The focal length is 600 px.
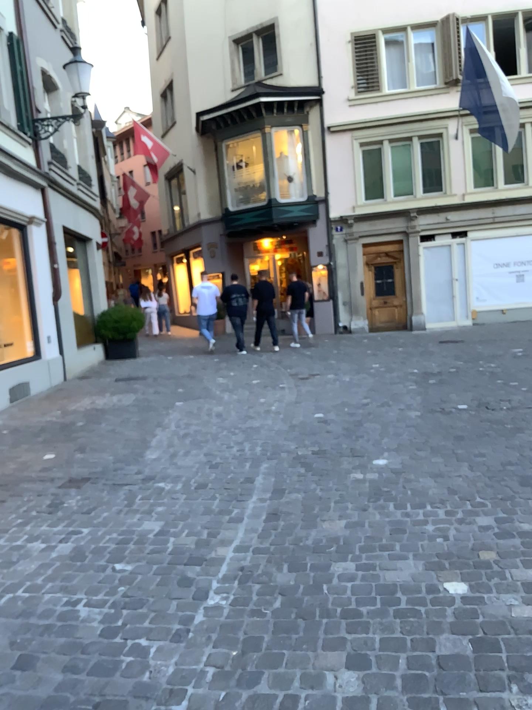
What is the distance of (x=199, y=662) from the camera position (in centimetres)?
209

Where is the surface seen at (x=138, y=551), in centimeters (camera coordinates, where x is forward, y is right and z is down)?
(302, -64, 103)

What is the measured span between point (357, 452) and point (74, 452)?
2.35m

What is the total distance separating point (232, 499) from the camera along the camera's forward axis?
3680 millimetres

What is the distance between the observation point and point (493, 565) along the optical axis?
8.27ft

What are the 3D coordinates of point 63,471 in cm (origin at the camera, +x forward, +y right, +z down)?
(445, -150, 93)

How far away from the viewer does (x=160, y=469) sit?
173 inches

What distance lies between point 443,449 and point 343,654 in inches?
94.4

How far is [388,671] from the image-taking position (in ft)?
6.33

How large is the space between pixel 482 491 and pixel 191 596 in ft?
5.74

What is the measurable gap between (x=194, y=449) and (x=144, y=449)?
16.8 inches

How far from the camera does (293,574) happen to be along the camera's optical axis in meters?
2.64

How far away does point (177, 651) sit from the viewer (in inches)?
85.4

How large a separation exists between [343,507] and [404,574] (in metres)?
0.85

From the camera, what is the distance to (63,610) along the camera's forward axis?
8.25 feet

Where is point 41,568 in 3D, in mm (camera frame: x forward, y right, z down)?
(2908, -1088, 1078)

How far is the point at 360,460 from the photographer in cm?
420
